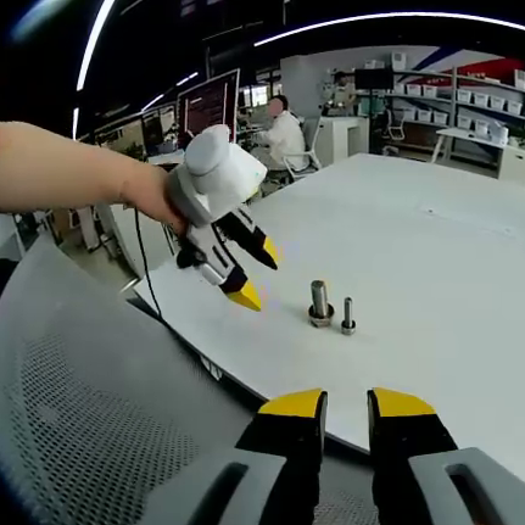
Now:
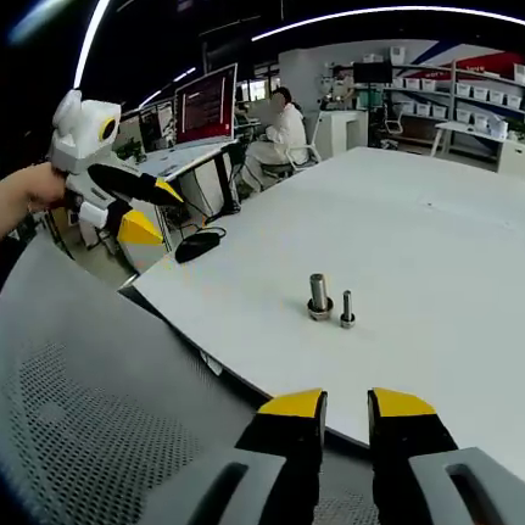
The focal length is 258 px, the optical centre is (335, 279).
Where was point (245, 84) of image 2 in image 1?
[247, 90]
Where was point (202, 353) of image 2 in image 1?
[203, 358]
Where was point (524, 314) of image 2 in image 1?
[524, 320]
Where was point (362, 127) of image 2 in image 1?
[363, 133]
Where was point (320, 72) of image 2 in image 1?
[322, 78]
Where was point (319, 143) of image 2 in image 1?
[320, 149]
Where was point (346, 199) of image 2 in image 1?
[347, 205]
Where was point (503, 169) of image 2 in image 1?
[504, 175]
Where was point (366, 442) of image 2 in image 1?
[365, 447]
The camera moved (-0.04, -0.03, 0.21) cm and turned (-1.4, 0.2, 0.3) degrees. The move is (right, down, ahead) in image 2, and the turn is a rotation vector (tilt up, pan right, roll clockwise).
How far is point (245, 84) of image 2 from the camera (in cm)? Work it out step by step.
In image 1: (247, 90)
Lens distortion: too large to triangulate
Depth ~ 421.6 cm
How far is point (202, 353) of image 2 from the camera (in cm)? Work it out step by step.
In image 1: (203, 358)
Lens distortion: too large to triangulate
Depth ~ 32.7 cm
